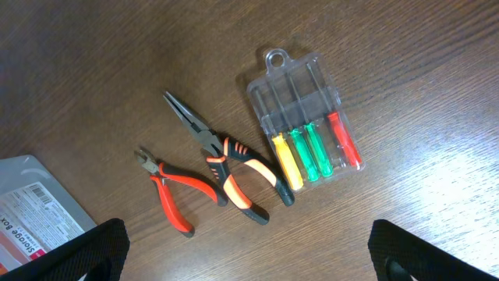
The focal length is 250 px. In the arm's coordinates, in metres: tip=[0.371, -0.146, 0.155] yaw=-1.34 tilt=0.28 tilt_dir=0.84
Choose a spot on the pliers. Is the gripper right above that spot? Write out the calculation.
Pliers: at (231, 149)
Going straight down, the gripper lands at: (273, 146)
Offset right in the image ≈ -0.041 m
Offset up in the image ≈ -0.005 m
Image right, in the arm's axes = (cos(yaw), sin(yaw)) = (cos(-1.34), sin(-1.34)) = (0.229, -0.973)
Image up, in the arm's axes = (-sin(yaw), cos(yaw)) = (0.973, 0.229)
Move = offset right * image right + offset up * image up = -0.041 * (0.229, -0.973) + (-0.005) * (0.973, 0.229) = (-0.014, 0.039) m
Goal = tip + move = (0.371, -0.146) + (-0.014, 0.039) = (0.357, -0.107) m
Distance to move = sqrt((-0.014)^2 + 0.039^2) = 0.041 m
Lined up (within 0.02 m)? 0.041 >= 0.02, so no
